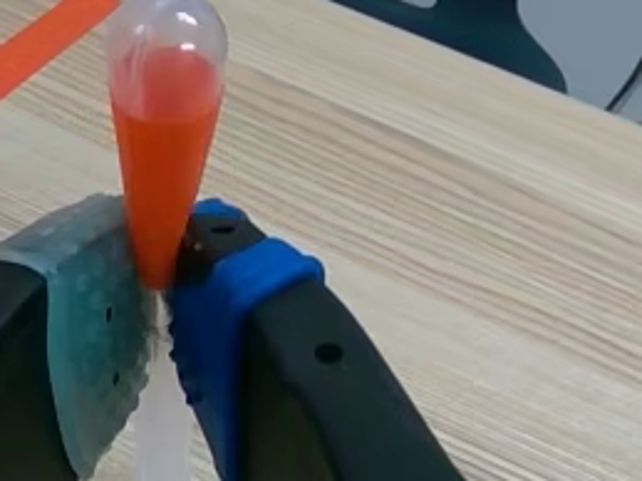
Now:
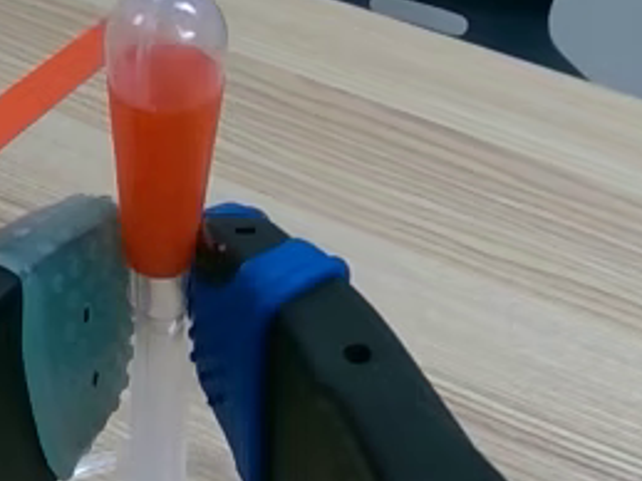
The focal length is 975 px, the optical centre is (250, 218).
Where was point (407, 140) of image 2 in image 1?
[363, 145]
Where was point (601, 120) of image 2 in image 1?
[557, 130]
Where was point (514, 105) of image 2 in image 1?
[472, 111]
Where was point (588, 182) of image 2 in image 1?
[540, 196]
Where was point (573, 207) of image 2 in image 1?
[524, 222]
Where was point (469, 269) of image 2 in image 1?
[416, 285]
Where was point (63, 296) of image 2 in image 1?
on the gripper
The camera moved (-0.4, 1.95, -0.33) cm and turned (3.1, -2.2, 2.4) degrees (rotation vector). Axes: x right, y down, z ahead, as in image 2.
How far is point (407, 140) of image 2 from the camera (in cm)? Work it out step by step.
In image 1: (363, 145)
Lens distortion: small
With the camera's turn undone = (363, 145) rotated by (-3.1, 2.2, -2.4) degrees = (399, 192)
Parallax in y = 192 - 140 = 52 px
Pixels from centre = 192 - 218 = -26 px
Depth = (focal length * move down - pixels from centre * move ahead) / parallax = (975 * 1.95 - (-26) * (-0.33)) / 52 = (1901.25 - 8.58) / 52 = 1892.67 / 52 = 36.4 cm
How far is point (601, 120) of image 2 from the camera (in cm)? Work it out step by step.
In image 1: (557, 130)
Lens distortion: small
With the camera's turn undone = (557, 130) rotated by (-3.1, 2.2, -2.4) degrees = (595, 169)
Parallax in y = 169 - 120 = 49 px
Pixels from centre = 169 - 218 = -49 px
Depth = (focal length * move down - pixels from centre * move ahead) / parallax = (975 * 1.95 - (-49) * (-0.33)) / 49 = (1901.25 - 16.17) / 49 = 1885.08 / 49 = 38.5 cm
